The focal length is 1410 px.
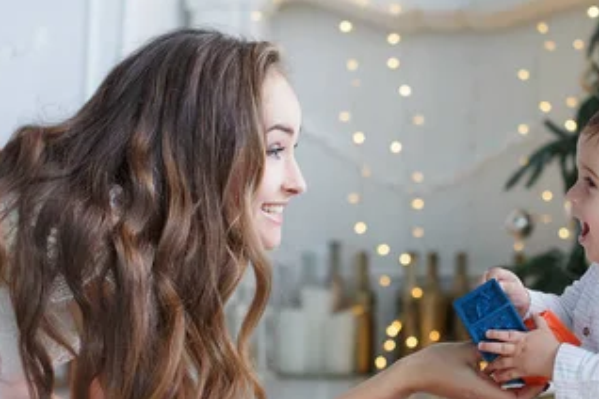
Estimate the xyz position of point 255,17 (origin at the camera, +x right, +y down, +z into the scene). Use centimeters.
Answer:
(-14, -60, 469)

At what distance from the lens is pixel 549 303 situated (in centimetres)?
204

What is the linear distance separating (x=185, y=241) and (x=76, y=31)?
2.98 m

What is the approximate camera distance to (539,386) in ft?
6.01

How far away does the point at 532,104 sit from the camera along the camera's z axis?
473cm

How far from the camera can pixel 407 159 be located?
483 cm

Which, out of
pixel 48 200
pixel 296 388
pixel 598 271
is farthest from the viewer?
pixel 296 388

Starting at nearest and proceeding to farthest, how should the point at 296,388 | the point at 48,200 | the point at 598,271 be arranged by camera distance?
1. the point at 48,200
2. the point at 598,271
3. the point at 296,388

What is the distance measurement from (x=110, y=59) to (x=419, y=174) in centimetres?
110

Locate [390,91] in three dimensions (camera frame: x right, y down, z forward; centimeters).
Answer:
(31, -37, 485)

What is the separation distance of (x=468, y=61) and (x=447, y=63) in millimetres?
71

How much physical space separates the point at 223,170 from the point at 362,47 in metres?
3.16

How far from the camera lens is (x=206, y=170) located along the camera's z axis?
1.76m

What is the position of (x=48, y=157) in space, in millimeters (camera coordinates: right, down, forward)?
(-309, -52, 1771)

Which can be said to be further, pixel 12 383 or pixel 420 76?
pixel 420 76

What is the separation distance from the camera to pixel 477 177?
15.7ft

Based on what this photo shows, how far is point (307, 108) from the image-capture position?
16.1 feet

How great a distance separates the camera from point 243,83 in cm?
179

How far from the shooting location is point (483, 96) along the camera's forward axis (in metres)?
4.78

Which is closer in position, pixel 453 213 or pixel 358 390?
pixel 358 390

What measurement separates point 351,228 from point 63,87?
1.07 meters

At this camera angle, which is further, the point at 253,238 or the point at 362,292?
the point at 362,292

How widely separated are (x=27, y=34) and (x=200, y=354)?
3.06m
